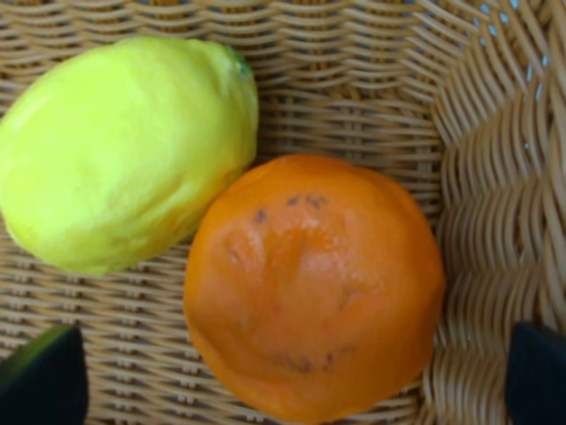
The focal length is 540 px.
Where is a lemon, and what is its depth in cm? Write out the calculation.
Location: (115, 150)
Opposite edges: (129, 38), (129, 266)
Size in pixels = 266 - 38 = 228 px
Real size ≈ 6.5 cm
Distance = focal length * real size / size in pixels = 540 * 6.5 / 228 = 15.4 cm
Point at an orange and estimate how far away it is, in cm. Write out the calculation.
Location: (314, 283)
Opposite edges: (188, 265), (439, 315)
Size in pixels = sqrt((439 - 188)^2 + (315 - 265)^2) = 256 px
Real size ≈ 6.7 cm
Distance = focal length * real size / size in pixels = 540 * 6.7 / 256 = 14.1 cm
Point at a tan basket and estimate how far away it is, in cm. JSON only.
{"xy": [495, 177], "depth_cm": 15.4}
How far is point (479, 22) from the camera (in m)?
0.152
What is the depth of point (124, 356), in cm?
19.9
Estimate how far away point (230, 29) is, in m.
0.174
